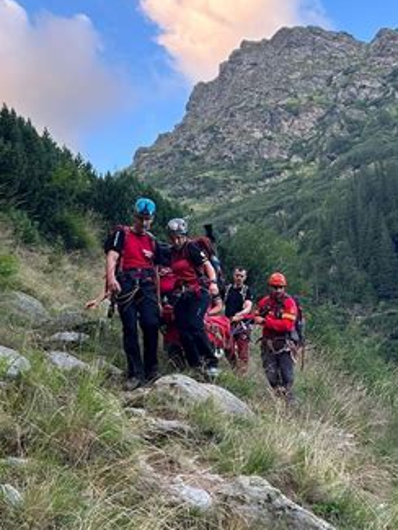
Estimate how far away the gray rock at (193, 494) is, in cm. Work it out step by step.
Endpoints: (168, 485), (213, 506)
True size ≈ 26.4 cm
Apparent size = √((213 − 168)² + (506 − 485)²) = 50 px
Focal length ≈ 710 px
Distance from the camera = focal length × true size / apparent size = 710 × 26.4 / 50 = 374.9 cm
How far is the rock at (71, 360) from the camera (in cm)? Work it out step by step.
Endpoints: (48, 351), (87, 371)
True size ≈ 33.6 cm
Apparent size = √((87 − 48)² + (371 − 351)²) = 44 px
Distance from the camera = focal length × true size / apparent size = 710 × 33.6 / 44 = 542.2 cm
